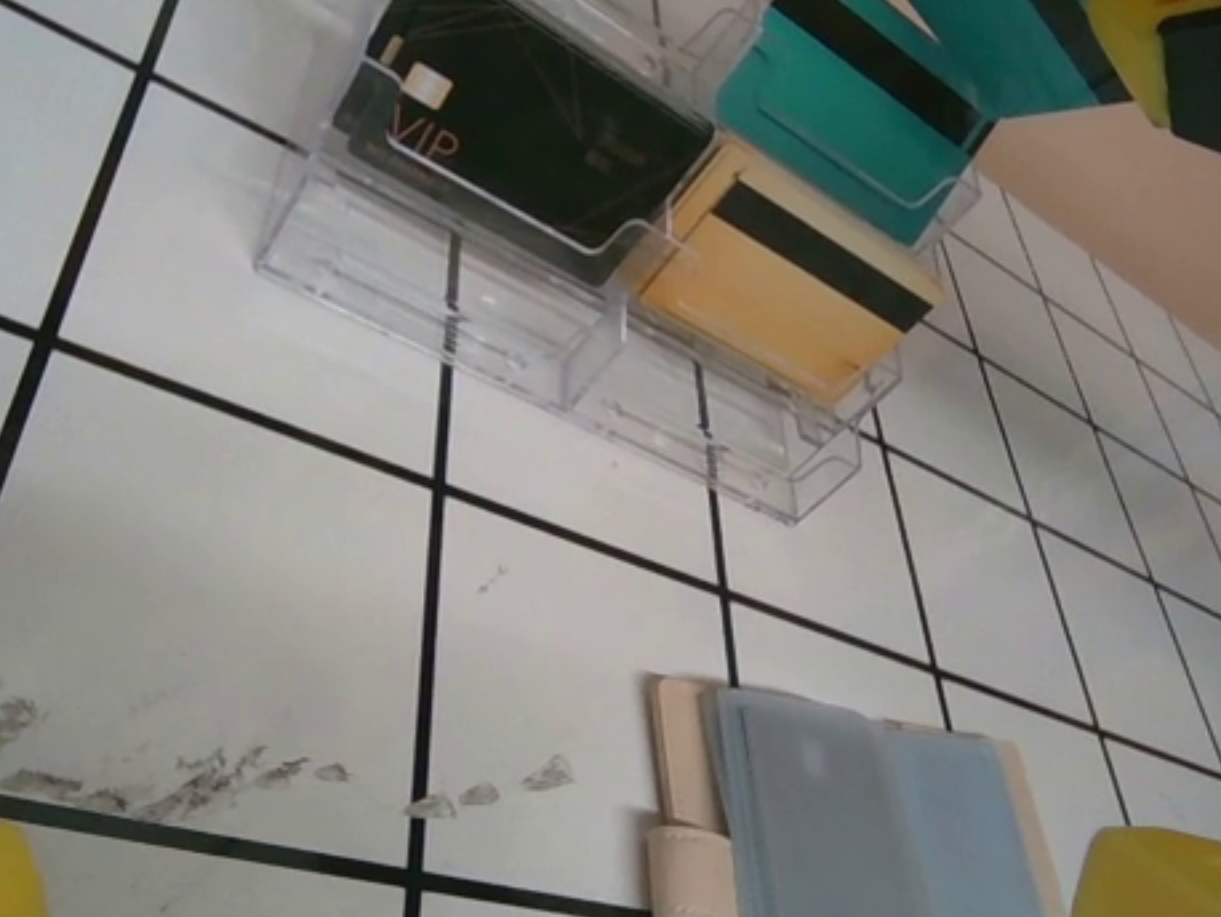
Prompt: I need the width of the black card.
Response: 5.4 cm

Prompt: Camera-to-black card range?
Response: 28.0 cm

